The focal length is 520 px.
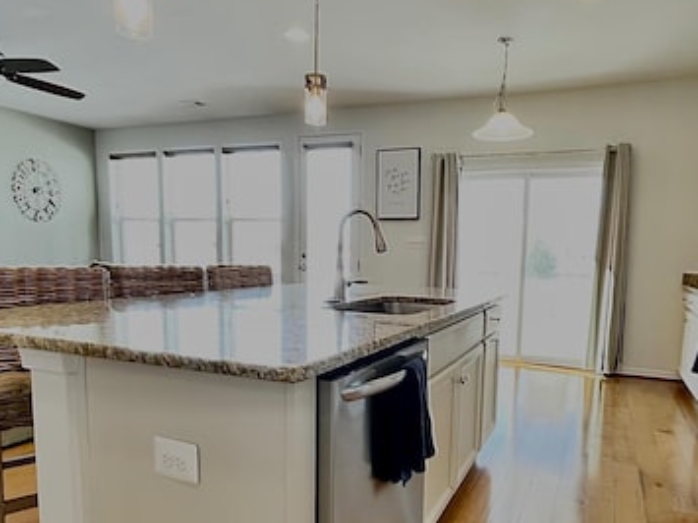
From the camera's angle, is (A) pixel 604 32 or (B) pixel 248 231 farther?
(B) pixel 248 231

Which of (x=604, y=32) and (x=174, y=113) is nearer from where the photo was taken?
(x=604, y=32)

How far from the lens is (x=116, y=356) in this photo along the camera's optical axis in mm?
1127

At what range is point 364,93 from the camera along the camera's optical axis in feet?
17.6

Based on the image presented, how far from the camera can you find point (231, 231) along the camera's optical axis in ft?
22.1

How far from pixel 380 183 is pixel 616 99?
7.94 feet

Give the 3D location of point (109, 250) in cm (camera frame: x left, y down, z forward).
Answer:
(326, -10, 761)

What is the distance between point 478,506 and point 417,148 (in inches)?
161

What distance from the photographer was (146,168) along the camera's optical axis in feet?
24.2

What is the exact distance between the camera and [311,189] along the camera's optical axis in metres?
6.21

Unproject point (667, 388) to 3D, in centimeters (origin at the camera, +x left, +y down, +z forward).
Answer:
(-278, 110, 417)

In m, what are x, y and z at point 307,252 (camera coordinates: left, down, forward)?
(0.45, -0.07, 6.22)

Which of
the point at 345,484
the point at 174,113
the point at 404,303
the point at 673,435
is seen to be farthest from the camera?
the point at 174,113

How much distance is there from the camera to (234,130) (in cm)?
663

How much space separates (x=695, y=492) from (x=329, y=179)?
4742mm

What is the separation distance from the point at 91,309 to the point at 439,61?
356 cm

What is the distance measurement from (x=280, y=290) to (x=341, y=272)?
520 mm

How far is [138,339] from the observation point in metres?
1.20

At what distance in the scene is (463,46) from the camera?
4.04m

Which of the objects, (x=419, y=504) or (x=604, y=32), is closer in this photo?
(x=419, y=504)

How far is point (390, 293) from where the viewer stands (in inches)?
109

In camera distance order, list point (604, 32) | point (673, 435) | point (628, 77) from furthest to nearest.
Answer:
point (628, 77) > point (604, 32) > point (673, 435)

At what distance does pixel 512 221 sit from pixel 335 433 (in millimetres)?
4583
